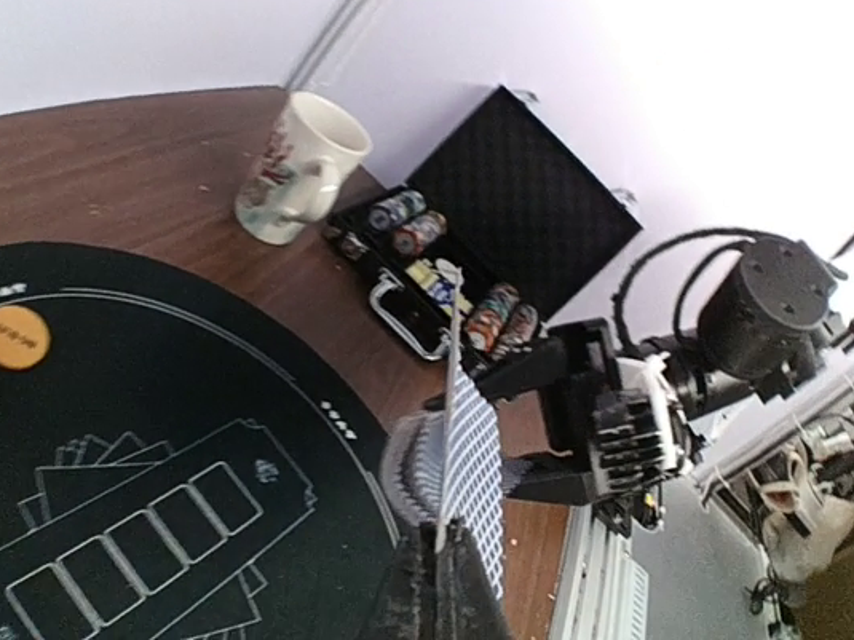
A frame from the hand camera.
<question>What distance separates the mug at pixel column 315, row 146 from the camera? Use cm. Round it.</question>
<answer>47 cm</answer>
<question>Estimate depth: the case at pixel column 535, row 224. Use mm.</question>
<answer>768 mm</answer>
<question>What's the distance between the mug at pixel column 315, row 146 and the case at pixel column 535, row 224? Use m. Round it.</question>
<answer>0.40 m</answer>
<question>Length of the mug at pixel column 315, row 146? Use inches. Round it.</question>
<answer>6 in</answer>
